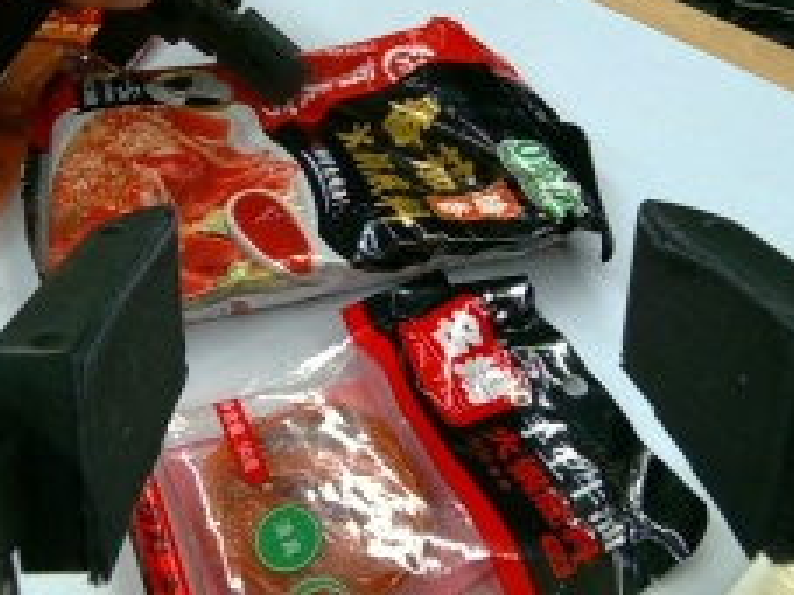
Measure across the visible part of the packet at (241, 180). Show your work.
True size ~ 21.7 cm
Endpoints: (29, 213), (579, 129)
Size in the image = sqrt((579 - 29)**2 + (213 - 129)**2) = 556 px
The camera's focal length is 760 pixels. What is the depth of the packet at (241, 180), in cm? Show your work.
Distance = focal length * true size / size in the image = 760 * 21.7 / 556 = 29.7 cm
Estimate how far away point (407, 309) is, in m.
0.261
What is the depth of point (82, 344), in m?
0.070
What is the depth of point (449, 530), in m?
0.203
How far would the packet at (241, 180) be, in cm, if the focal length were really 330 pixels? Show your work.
Distance = focal length * true size / size in the image = 330 * 21.7 / 556 = 12.9 cm
